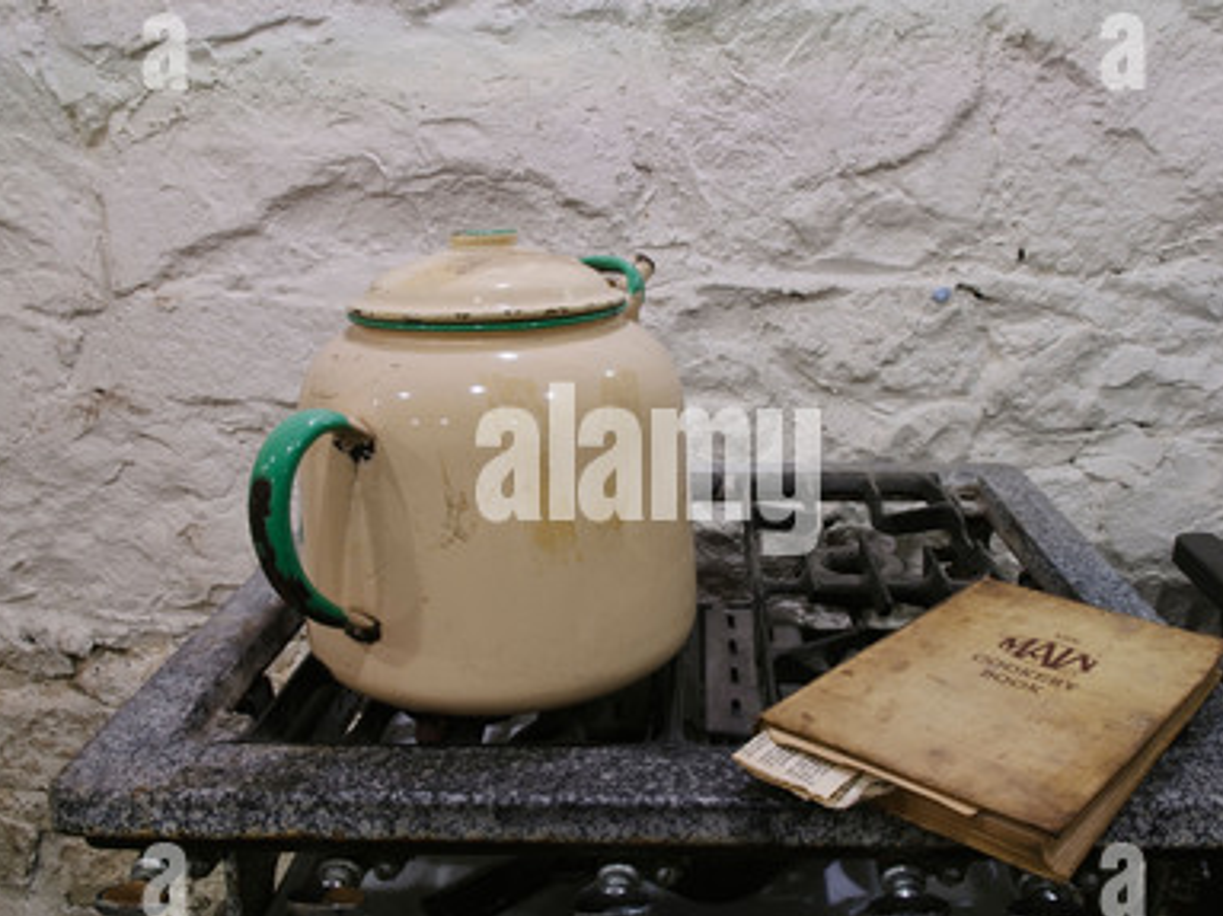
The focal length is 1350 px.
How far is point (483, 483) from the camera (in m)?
0.600
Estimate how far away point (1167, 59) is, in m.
0.944
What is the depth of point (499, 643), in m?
0.616
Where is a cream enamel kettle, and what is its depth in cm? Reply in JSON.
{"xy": [486, 486], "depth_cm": 60.1}
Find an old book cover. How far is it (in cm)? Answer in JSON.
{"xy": [997, 722], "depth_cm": 59.9}
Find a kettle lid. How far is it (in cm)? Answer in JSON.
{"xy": [490, 288], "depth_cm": 61.8}
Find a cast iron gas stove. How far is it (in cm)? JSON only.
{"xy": [627, 751], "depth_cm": 63.3}
